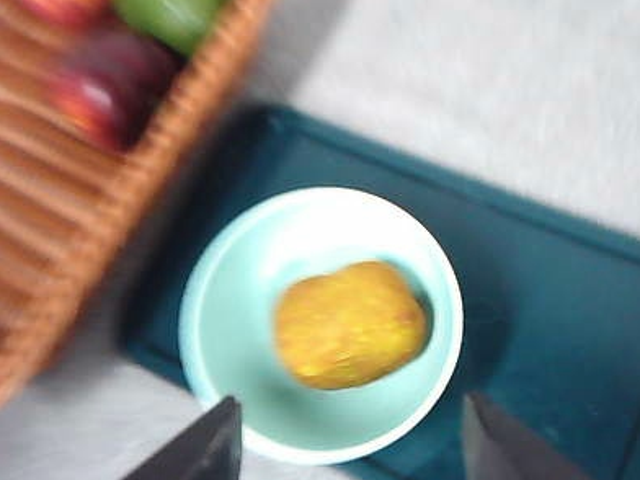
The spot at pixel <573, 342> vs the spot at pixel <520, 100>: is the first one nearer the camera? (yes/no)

yes

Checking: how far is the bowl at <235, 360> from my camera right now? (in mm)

345

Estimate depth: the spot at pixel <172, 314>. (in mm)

390

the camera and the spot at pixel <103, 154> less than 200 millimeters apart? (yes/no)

no

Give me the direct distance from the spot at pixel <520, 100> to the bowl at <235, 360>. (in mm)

207

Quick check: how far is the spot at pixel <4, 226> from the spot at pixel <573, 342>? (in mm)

310

